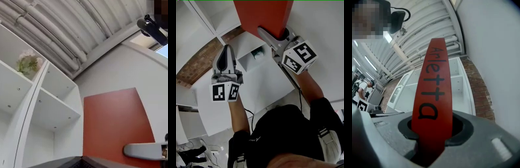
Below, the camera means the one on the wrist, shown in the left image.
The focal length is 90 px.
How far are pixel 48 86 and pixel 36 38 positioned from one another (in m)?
0.778

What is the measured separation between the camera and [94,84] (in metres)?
1.256

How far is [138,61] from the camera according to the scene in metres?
0.999

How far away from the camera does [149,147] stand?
0.120 meters

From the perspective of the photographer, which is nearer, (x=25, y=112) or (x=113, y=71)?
(x=25, y=112)

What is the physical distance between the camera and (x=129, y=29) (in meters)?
1.375

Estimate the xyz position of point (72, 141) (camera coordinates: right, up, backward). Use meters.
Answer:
(-0.059, -0.287, -0.395)

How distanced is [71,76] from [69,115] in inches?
39.49

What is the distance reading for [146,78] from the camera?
79.5 cm

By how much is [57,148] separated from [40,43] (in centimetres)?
122.1

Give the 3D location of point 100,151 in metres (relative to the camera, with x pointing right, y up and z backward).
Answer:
(0.038, -0.148, -0.163)

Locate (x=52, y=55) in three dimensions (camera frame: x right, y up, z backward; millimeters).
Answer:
(-424, 404, -1250)

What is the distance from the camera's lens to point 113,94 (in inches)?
10.89

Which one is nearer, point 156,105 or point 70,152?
point 70,152

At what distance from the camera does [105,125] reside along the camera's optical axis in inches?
8.25

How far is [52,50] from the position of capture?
117.0 centimetres

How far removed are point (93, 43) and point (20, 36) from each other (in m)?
1.152

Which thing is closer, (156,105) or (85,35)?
(156,105)

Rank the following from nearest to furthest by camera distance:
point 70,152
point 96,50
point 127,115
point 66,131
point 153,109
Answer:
1. point 127,115
2. point 70,152
3. point 66,131
4. point 153,109
5. point 96,50

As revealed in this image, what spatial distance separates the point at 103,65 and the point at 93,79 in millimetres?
273

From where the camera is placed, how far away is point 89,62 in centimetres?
155.7

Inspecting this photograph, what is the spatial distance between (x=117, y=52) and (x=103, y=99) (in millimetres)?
1343

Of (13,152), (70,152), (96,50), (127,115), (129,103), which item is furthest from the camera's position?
(96,50)
